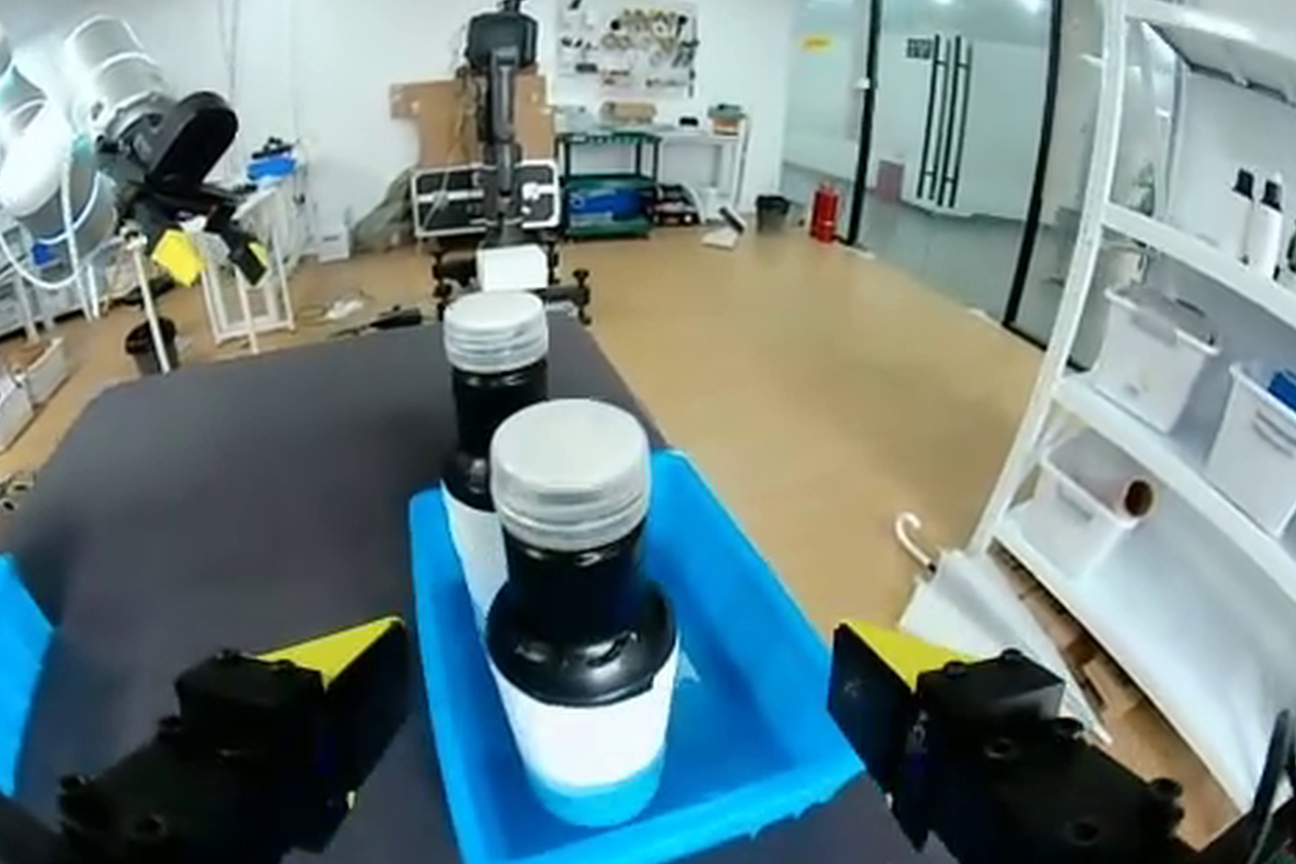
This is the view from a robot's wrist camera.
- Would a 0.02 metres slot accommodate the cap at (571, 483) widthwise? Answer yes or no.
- No.
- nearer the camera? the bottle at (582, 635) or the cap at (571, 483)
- Of the bottle at (582, 635) and the cap at (571, 483), the camera is closer to the cap.
